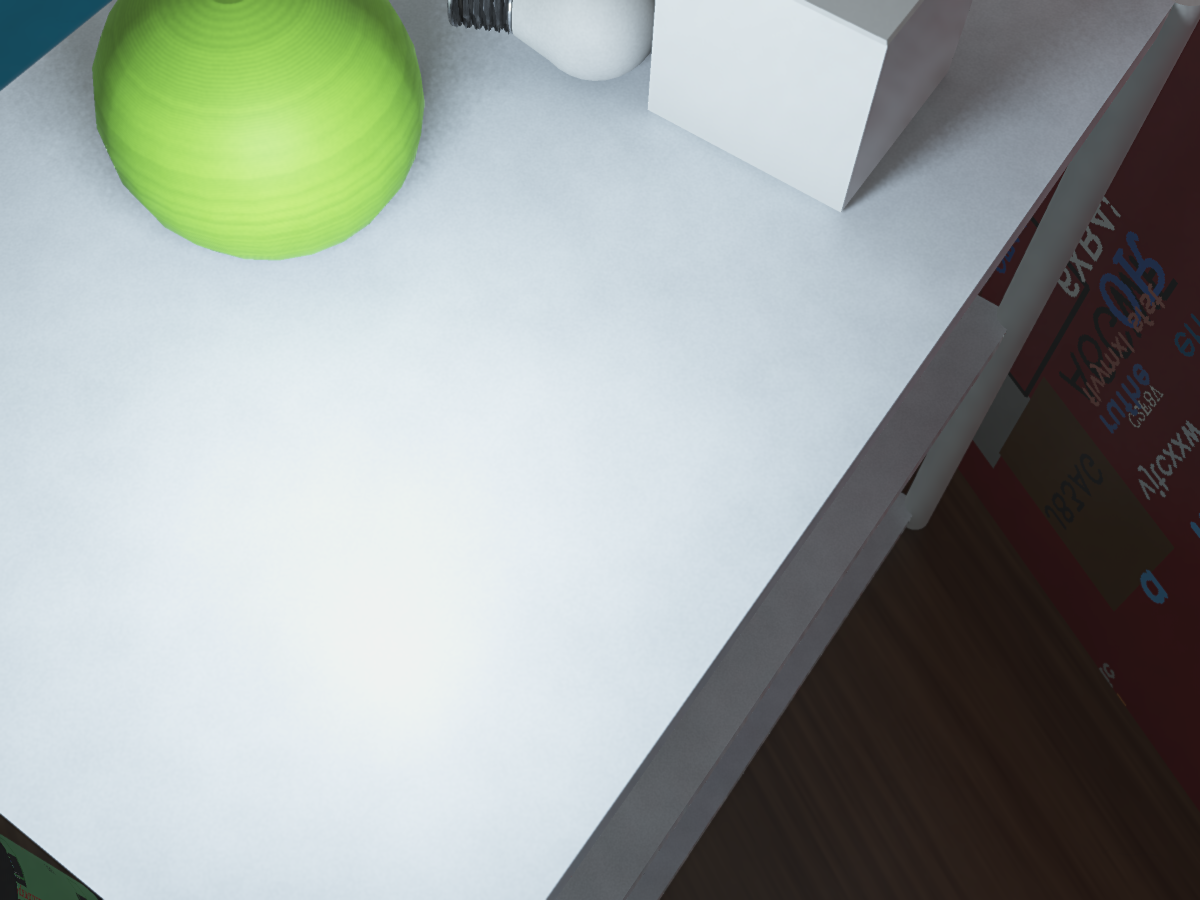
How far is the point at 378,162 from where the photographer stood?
0.988 ft

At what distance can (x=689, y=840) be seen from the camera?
0.600 meters

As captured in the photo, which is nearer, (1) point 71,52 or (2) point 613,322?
(2) point 613,322

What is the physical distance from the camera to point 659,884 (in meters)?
0.591

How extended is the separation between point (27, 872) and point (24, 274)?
24.1cm

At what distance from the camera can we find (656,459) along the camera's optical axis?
312 mm

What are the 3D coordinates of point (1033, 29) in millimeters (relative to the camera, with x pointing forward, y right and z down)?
(378, 120, -116)

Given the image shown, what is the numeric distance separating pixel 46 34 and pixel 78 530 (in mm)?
1597

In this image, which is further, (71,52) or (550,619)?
(71,52)

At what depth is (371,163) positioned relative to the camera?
30.0 cm

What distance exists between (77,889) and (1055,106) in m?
0.450

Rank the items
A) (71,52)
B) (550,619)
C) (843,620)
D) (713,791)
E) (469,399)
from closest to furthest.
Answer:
(550,619), (469,399), (71,52), (713,791), (843,620)

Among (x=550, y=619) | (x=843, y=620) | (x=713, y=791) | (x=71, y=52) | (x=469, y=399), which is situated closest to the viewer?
(x=550, y=619)

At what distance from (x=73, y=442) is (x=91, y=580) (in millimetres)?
35

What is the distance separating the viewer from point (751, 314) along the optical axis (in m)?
0.331

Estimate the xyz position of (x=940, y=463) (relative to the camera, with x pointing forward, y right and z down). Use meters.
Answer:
(0.629, 0.157, 0.006)

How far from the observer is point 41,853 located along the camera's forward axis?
1.989ft

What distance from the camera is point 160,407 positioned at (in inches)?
12.43

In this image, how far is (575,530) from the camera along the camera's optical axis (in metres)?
0.303

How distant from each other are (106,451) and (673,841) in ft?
1.202

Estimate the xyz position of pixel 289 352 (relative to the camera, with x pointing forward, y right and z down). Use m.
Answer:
(0.324, -0.073, -0.023)

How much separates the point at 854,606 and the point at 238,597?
1.407 ft
